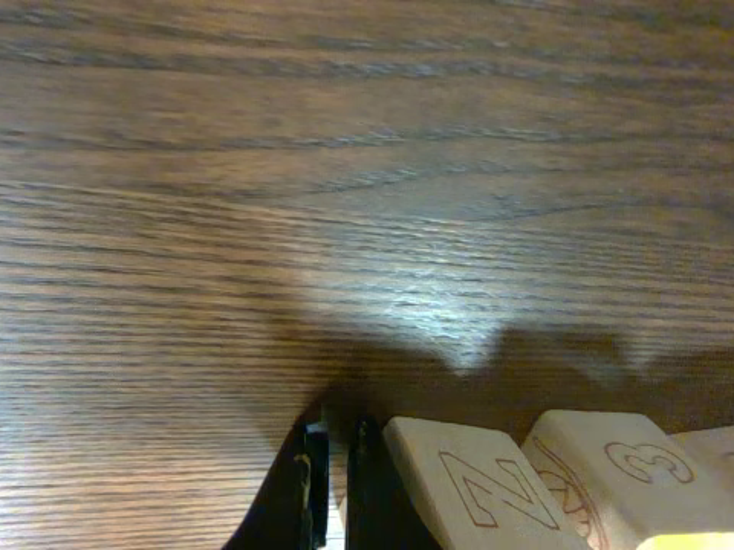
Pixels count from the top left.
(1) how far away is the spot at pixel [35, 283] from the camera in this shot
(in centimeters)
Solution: Maybe 6.7 centimeters.
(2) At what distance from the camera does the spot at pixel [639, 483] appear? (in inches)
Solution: Around 4.0 inches.
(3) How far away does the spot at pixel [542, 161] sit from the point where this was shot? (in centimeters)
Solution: It's 8.1 centimeters away.
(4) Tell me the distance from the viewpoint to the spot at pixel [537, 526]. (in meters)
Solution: It's about 0.087 meters away.
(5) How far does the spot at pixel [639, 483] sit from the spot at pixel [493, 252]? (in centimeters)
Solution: Around 5.6 centimeters.
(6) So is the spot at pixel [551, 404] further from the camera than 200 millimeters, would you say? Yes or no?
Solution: No
